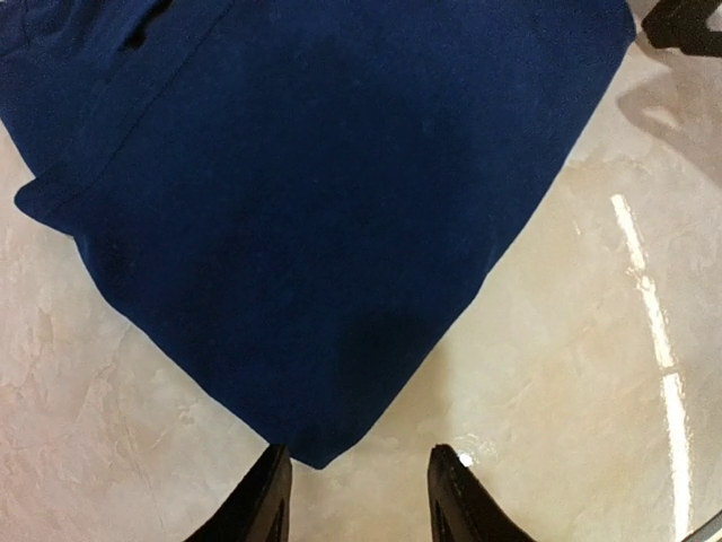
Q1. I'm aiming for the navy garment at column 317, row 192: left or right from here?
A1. Left

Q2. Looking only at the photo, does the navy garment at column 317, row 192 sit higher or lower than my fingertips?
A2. Higher

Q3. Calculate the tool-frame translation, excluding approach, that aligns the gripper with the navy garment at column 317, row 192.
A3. Left by 0.6 inches; up by 2.1 inches

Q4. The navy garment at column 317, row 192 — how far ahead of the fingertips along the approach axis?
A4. 2.9 inches

